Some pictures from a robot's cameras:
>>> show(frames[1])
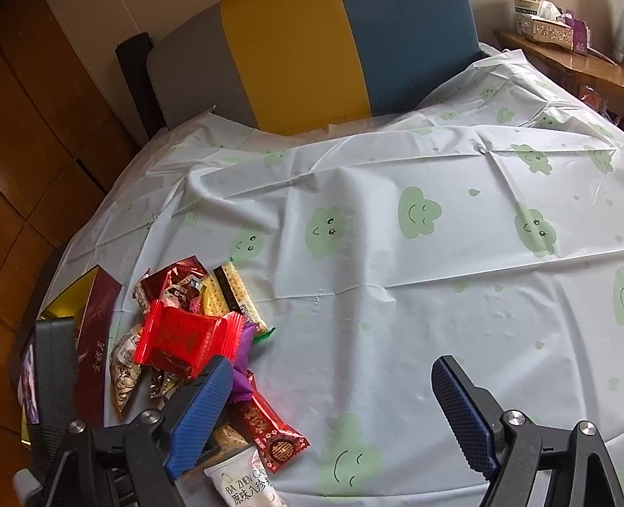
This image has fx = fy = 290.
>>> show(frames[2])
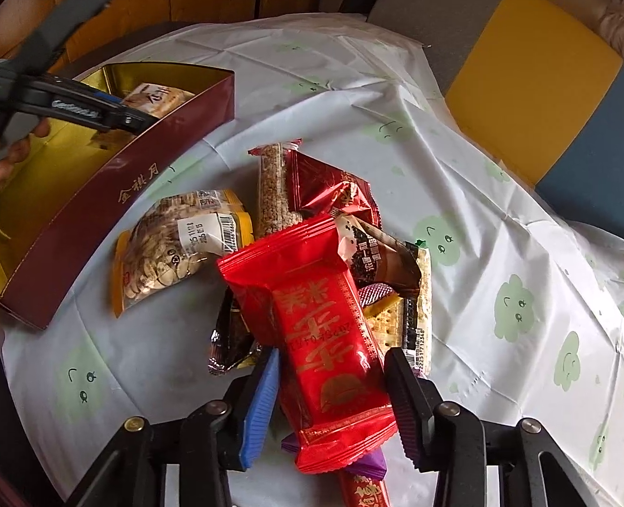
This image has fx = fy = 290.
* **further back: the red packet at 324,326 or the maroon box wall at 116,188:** The maroon box wall
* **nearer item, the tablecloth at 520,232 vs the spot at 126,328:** The spot at 126,328
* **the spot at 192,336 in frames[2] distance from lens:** 15.4 cm
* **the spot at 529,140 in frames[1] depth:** 28.4 cm
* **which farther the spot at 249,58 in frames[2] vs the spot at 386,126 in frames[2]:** The spot at 249,58 in frames[2]
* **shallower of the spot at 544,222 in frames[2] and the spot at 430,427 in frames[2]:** The spot at 430,427 in frames[2]
